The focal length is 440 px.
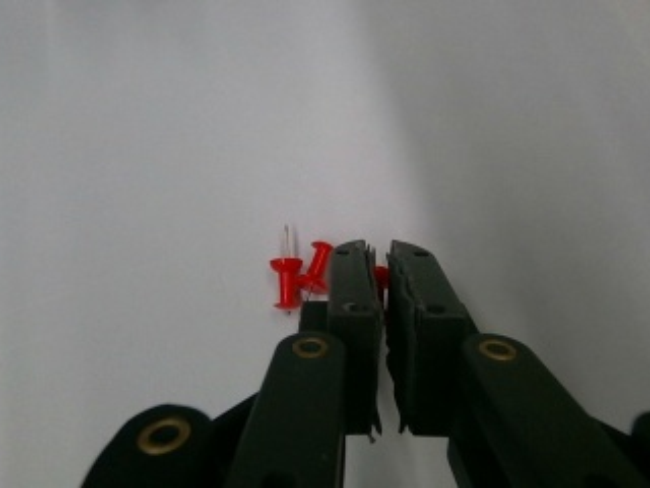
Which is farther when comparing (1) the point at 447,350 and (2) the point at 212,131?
(2) the point at 212,131

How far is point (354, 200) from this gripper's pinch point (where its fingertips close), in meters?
0.027

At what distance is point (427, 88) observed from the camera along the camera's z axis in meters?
0.142

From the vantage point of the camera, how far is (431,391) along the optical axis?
7.5cm

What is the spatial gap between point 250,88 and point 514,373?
0.395 feet

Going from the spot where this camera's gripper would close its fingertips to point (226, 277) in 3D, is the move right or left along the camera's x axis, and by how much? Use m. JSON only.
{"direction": "left", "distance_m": 0.039}

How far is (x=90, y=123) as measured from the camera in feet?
0.478

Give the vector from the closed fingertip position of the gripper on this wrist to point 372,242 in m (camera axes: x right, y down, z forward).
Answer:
(0.003, -0.007, 0.012)

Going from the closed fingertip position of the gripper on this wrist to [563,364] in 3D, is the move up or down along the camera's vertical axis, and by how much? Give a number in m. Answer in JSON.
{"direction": "down", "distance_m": 0.024}

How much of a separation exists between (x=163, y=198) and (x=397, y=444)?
95 millimetres

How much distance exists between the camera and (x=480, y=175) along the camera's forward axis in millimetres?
130

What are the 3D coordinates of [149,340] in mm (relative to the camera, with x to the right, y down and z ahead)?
(-48, 26, 120)

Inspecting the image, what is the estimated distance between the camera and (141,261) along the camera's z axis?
12.8 centimetres

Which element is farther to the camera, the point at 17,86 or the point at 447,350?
the point at 17,86

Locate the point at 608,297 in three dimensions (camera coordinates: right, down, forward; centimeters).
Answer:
(7.5, 1.4, 11.6)

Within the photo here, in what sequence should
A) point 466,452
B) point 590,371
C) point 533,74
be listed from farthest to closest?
1. point 533,74
2. point 590,371
3. point 466,452

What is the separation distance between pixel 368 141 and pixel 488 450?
9.7 centimetres

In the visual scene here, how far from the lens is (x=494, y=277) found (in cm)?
12.0

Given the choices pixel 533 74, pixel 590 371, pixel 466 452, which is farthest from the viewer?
pixel 533 74

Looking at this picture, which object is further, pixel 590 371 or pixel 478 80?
pixel 478 80

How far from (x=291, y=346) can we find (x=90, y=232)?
0.299 feet

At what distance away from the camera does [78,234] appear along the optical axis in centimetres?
13.2

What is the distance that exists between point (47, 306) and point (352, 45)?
0.408 ft

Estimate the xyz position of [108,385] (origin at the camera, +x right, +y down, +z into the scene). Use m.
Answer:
(-0.057, 0.037, 0.117)

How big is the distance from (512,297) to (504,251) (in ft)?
0.044

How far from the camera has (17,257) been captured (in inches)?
5.17

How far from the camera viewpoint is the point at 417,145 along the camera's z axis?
13.5 centimetres
